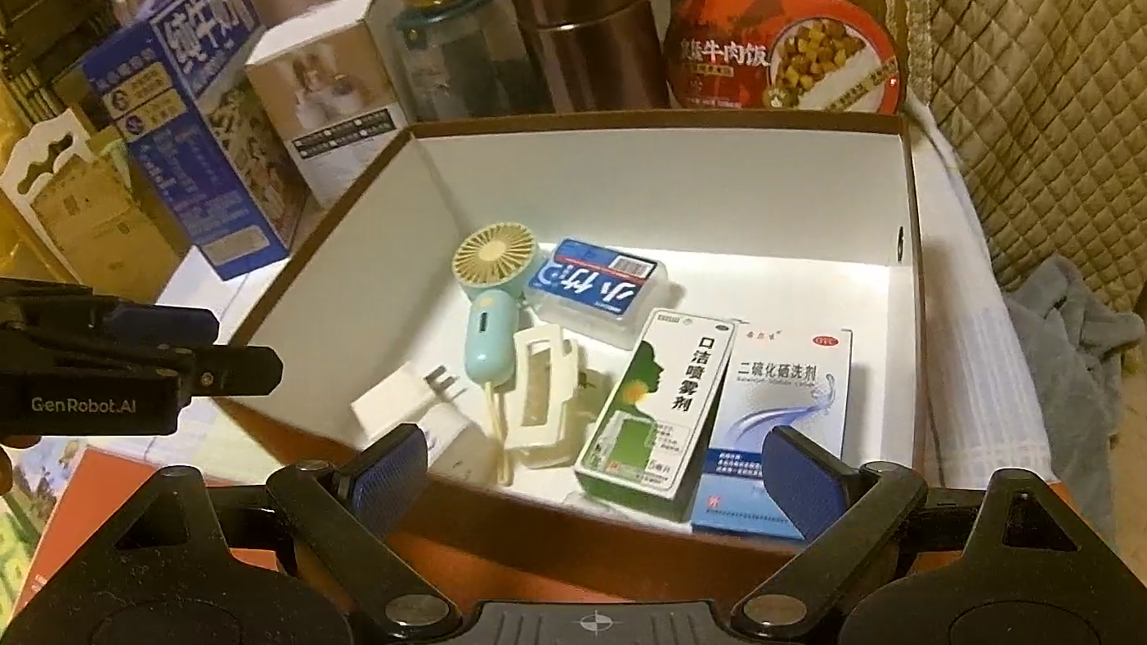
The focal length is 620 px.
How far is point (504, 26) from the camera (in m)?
0.500
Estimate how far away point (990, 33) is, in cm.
43.9
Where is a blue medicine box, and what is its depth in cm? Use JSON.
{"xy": [786, 401], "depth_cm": 28.4}
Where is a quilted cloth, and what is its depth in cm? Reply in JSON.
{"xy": [1064, 74], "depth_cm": 44.5}
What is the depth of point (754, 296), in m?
0.386
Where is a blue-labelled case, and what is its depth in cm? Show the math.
Location: (598, 291)
Opposite edges: (583, 334), (613, 249)
Apparent size = √((613 - 583)² + (334 - 249)²) = 90 px
Physical size ≈ 5.9 cm
Distance from the camera = focal length × physical size / apparent size = 620 × 5.9 / 90 = 40.6 cm
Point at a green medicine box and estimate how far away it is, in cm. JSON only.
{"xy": [659, 409], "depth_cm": 31.0}
